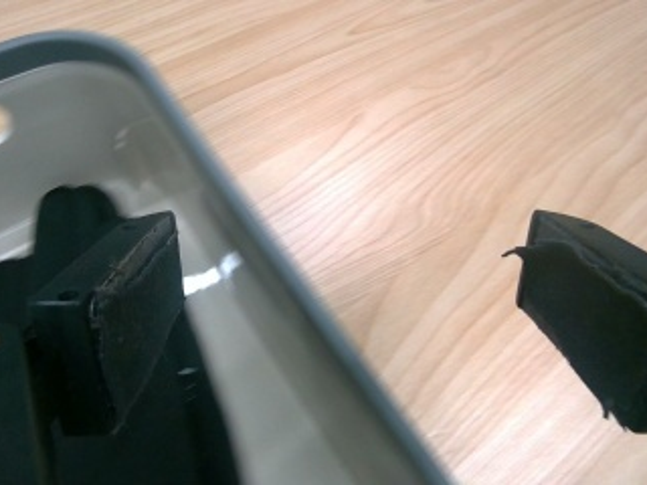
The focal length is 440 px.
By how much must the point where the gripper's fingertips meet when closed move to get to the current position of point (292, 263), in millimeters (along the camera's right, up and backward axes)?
(-25, -9, -117)

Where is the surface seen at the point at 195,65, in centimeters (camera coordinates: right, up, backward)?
(-8.4, 11.5, -28.4)

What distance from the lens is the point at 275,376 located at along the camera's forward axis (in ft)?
0.672

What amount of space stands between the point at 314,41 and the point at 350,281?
0.590 feet

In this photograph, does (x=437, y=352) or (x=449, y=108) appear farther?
(x=449, y=108)

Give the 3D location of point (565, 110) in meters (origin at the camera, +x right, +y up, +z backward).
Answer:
(0.165, 0.090, -0.299)

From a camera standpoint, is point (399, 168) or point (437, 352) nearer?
point (437, 352)

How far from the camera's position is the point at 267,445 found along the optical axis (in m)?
0.192

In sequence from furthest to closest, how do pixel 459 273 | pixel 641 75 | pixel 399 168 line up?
pixel 641 75 → pixel 399 168 → pixel 459 273

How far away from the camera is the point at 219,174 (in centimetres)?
23.7

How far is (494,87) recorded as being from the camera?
0.302 meters

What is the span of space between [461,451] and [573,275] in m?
0.145

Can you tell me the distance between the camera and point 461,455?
19.7 centimetres

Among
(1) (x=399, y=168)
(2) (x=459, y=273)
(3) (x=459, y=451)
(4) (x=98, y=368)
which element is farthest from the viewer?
(1) (x=399, y=168)

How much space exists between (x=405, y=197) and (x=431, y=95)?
0.085 metres

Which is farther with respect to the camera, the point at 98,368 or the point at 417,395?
the point at 417,395

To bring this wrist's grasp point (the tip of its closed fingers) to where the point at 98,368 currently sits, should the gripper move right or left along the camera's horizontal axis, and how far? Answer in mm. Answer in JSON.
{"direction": "left", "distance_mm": 44}

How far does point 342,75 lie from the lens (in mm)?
293

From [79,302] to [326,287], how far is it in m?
0.165

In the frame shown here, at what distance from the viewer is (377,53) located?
306 millimetres

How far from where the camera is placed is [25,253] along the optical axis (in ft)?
0.709

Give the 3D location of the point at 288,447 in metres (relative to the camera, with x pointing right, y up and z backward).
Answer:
(-0.016, -0.091, -0.193)

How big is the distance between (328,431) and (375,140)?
0.168 m

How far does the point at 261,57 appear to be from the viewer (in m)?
0.293

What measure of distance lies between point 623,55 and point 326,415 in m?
0.342

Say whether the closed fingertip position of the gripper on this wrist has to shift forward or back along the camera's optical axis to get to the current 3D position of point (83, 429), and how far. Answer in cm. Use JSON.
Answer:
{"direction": "back", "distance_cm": 4.1}

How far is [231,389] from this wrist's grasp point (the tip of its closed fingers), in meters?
0.122
